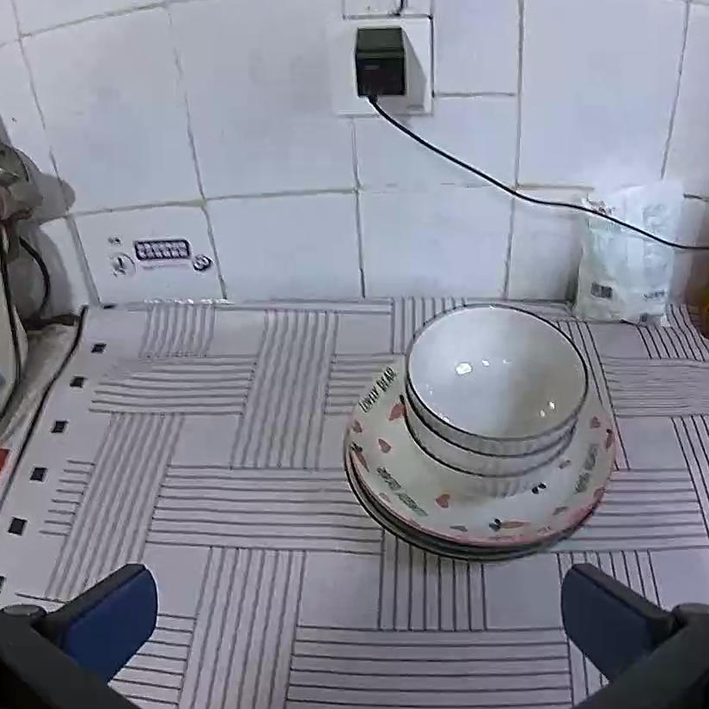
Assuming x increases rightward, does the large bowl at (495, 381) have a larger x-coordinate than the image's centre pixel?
yes
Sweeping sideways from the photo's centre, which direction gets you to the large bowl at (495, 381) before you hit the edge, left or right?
right
